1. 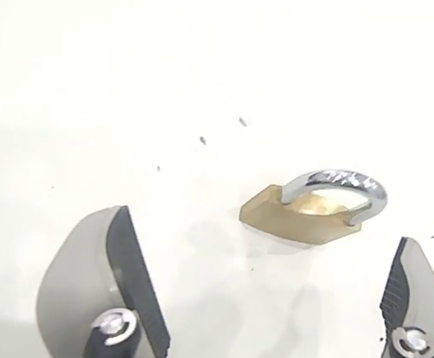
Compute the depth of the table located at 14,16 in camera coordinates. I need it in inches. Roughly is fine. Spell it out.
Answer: Seven inches.
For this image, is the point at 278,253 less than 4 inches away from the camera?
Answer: No.
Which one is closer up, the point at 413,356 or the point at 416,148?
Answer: The point at 413,356.
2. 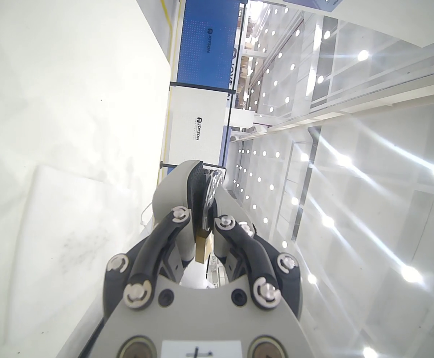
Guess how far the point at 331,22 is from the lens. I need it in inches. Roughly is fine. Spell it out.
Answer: Two hundred fifty-nine inches.
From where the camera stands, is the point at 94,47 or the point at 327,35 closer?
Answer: The point at 94,47.
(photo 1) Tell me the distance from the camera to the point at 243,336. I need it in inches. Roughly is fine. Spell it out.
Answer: Six inches.
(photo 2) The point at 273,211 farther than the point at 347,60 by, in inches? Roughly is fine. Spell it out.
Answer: One hundred twenty-two inches.
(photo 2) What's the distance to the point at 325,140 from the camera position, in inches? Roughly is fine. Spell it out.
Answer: Three hundred two inches.
